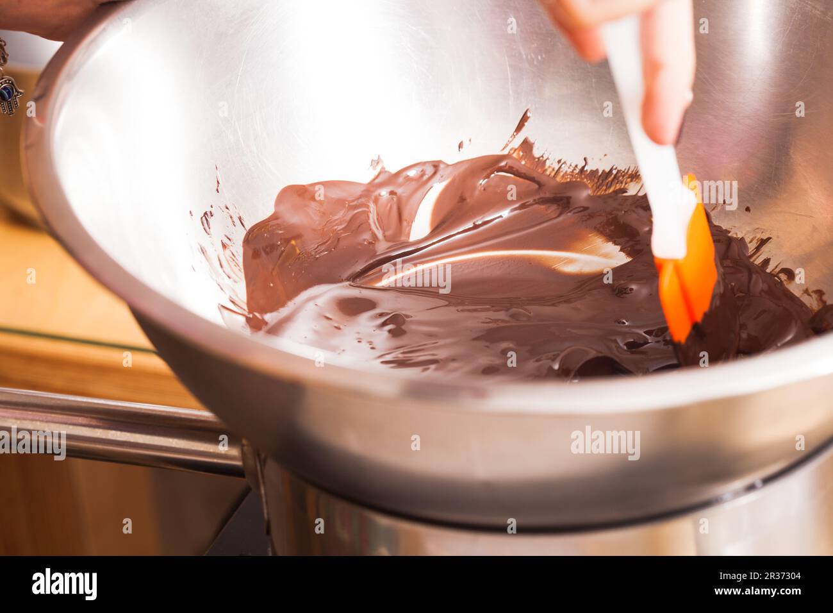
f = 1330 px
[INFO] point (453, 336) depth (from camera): 523 mm
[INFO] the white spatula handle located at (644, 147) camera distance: 507 mm
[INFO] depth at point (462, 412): 359 mm
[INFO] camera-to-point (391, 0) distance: 566 mm
